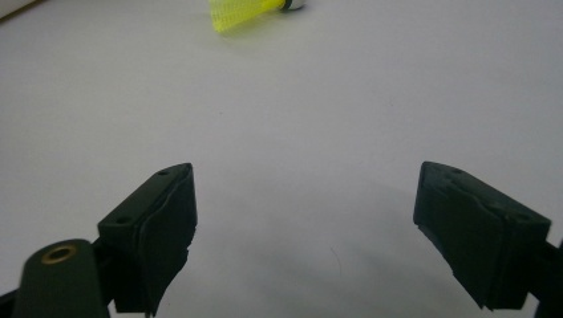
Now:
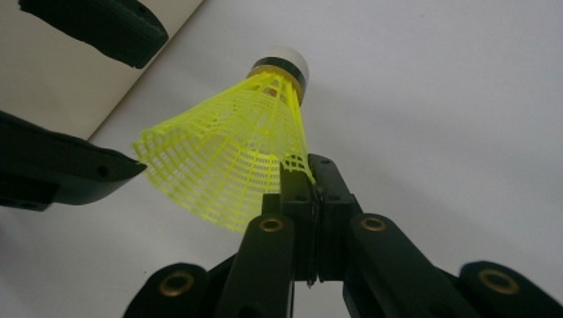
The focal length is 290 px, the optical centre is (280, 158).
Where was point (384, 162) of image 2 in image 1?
[203, 33]
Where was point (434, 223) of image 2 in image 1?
[232, 55]
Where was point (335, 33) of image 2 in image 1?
out of view
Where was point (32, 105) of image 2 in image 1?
out of view
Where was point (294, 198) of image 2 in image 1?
on the gripper
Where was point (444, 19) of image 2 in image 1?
out of view
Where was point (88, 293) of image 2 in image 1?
out of view
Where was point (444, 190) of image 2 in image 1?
[242, 40]
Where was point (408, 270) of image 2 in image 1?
on the gripper
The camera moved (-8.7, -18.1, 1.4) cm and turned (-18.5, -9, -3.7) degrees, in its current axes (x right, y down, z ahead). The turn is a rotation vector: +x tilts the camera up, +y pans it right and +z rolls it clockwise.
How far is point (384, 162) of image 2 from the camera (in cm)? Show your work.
In image 1: (203, 33)
Lens distortion: small
Corrected for the turn = (203, 33) rotated by (18.5, 9, 3.7) degrees = (252, -99)
Disparity in y = -99 - 162 = -261 px
Pixels from centre = -99 - 158 = -257 px
Depth = (focal length * move down - pixels from centre * move ahead) / disparity = (290 * (-18.1) - (-257) * 1.4) / (-261) = (-5249 - (-359.8)) / (-261) = -4889.2 / (-261) = 18.7 cm
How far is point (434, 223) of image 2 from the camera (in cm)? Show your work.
In image 1: (232, 55)
Lens distortion: small
Corrected for the turn = (232, 55) rotated by (18.5, 9, 3.7) degrees = (285, -69)
Disparity in y = -69 - 223 = -292 px
Pixels from centre = -69 - 158 = -227 px
Depth = (focal length * move down - pixels from centre * move ahead) / disparity = (290 * (-18.1) - (-227) * 1.4) / (-292) = (-5249 - (-317.8)) / (-292) = -4931.2 / (-292) = 16.9 cm
